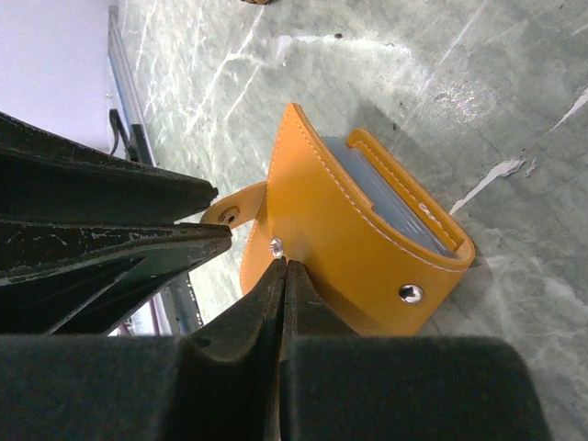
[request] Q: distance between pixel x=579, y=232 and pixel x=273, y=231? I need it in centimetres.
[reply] 10.0
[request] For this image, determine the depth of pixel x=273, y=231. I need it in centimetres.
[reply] 15.6
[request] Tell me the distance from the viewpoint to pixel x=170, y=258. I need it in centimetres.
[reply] 13.9
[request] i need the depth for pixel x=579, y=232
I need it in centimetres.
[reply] 8.7
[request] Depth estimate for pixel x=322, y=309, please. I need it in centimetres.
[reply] 9.4
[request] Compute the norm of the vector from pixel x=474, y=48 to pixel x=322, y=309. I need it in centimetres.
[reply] 7.8
